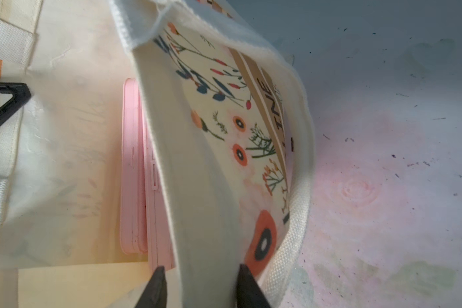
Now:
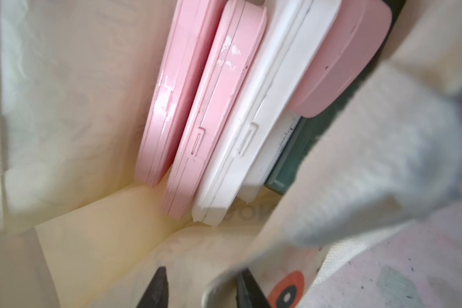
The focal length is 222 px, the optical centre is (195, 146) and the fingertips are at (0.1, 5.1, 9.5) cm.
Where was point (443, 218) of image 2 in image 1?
[318, 219]
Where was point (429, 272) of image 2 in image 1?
[314, 261]
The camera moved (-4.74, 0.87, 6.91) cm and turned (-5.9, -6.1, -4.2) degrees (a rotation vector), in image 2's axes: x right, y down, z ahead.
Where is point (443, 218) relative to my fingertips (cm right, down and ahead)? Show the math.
Same point in image 1: (318, 219)
Lens distortion: small
With the camera's turn undone = (318, 219) rotated by (5.9, 6.1, 4.2) degrees = (341, 208)
Shift in x = 341 - 443 = -102 px
Pixels from centre = 341 - 195 = 146 px
Depth = (focal length · move right - pixels from centre · move ahead) / shift = (222 · (-4.74) - 146 · 6.91) / (-102) = (-1052.28 - 1008.86) / (-102) = -2061.14 / (-102) = 20.2 cm
Right of the camera ≈ 22.6 cm
Down from the camera ≈ 6.1 cm
Offset = (right, down, depth) - fingertips = (22.6, 6.1, 20.2) - (0.1, 5.1, 9.5) = (22.5, 1.0, 10.7) cm
Between the fingers? no
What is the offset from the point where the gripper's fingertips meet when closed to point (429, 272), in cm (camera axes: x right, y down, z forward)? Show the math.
Same point in image 1: (314, 261)
Lens distortion: small
With the camera's turn undone = (314, 261) rotated by (5.9, 6.1, 4.2) degrees = (331, 249)
Shift in x = 331 - 429 = -98 px
Pixels from centre = 331 - 195 = 136 px
Depth = (focal length · move right - pixels from centre · move ahead) / shift = (222 · (-4.74) - 136 · 6.91) / (-98) = (-1052.28 - 939.76) / (-98) = -1992.04 / (-98) = 20.3 cm
Right of the camera ≈ 21.5 cm
Down from the camera ≈ 10.8 cm
Offset = (right, down, depth) - fingertips = (21.5, 10.8, 20.3) - (0.1, 5.1, 9.5) = (21.4, 5.7, 10.8) cm
Between the fingers? no
